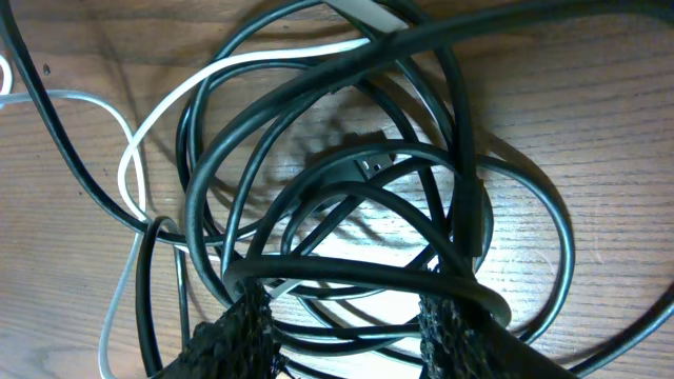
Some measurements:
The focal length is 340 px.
Give an estimate of the distance between the point at column 43, row 239 and the point at column 544, row 165. Give it in centimetres. Number only. -> 28.4
Give an estimate of the distance between the point at column 628, row 145 and the point at column 102, row 52. Give it in centimetres. Number only. -> 20.5
Give an estimate of the distance between the point at column 106, row 131 and the point at column 173, row 242. Give it in centimetres. Number only. -> 6.4
So how far away from us is the point at column 503, row 281 in this picture in centimetres? Number only. -> 14.2
